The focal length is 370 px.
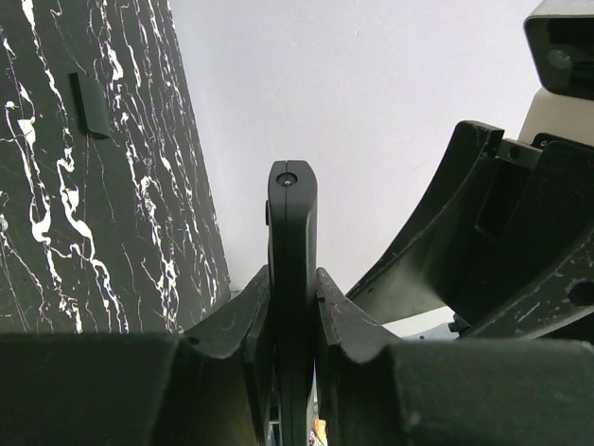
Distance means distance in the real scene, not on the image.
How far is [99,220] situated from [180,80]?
15.16 inches

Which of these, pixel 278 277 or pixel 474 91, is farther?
pixel 474 91

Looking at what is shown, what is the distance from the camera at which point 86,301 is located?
0.307 meters

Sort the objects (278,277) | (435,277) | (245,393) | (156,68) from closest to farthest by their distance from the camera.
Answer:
(245,393), (278,277), (435,277), (156,68)

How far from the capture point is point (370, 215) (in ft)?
2.511

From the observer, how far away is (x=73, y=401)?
0.030 metres

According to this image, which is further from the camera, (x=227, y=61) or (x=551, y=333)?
(x=227, y=61)

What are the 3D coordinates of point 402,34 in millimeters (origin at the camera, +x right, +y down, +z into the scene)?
(203, -363, 709)

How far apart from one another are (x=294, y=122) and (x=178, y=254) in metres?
0.376

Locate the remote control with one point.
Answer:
[293, 224]

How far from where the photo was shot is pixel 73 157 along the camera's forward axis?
0.322 metres

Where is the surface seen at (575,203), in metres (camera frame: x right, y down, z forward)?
(0.110, -0.008, 0.144)

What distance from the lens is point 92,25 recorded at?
39.1cm

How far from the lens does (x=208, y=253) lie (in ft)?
2.079

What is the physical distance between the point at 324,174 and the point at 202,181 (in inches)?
9.67

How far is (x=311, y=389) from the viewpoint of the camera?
112mm

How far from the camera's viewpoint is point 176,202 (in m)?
0.532

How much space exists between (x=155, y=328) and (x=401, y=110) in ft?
1.944
